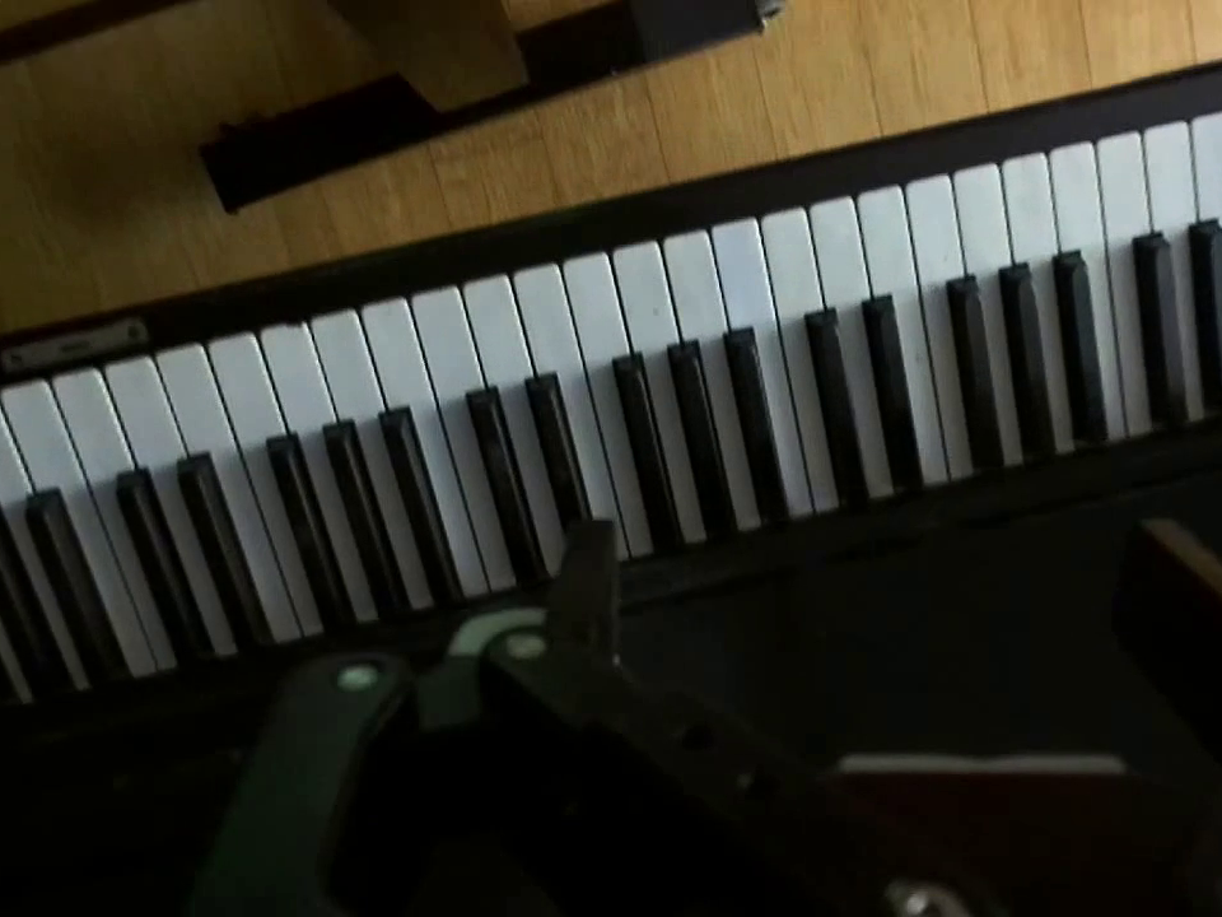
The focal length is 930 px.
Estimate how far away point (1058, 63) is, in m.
1.16
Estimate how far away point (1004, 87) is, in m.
1.17
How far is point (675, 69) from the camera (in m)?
1.14
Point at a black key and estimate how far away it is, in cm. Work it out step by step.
Location: (200, 479)
Opposite edges: (190, 458), (256, 646)
Apparent size = √((256 − 190)² + (646 − 458)²) = 199 px
Actual size ≈ 9.6 cm
Depth = focal length × actual size / apparent size = 930 × 9.6 / 199 = 44.9 cm
